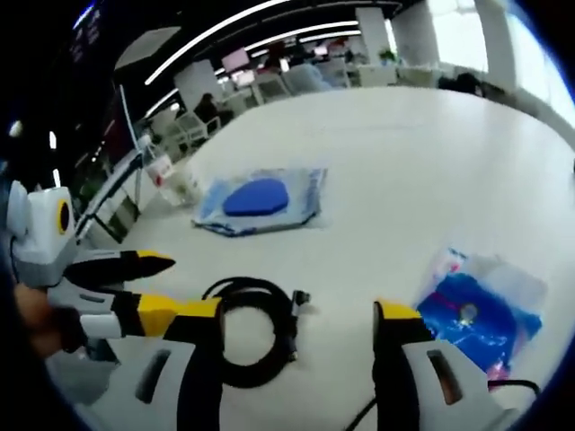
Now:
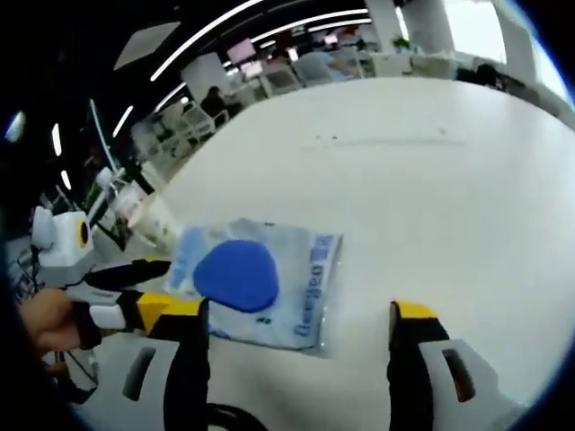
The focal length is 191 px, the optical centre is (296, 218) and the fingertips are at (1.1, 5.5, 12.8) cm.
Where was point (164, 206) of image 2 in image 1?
[196, 167]
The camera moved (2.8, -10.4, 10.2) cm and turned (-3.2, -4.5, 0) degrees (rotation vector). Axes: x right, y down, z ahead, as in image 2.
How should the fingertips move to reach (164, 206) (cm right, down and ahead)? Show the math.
Same point in image 1: (196, 167)
Lens distortion: too large to triangulate
Estimated depth ≈ 24.0 cm
Right of the camera ≈ -20.1 cm
Down from the camera ≈ -1.8 cm
From the fingertips = (right, down, depth) - fingertips = (-20.1, -1.8, 24.0) - (1.1, 5.5, 12.8) = (-21.2, -7.3, 11.2) cm
Between the fingers? no
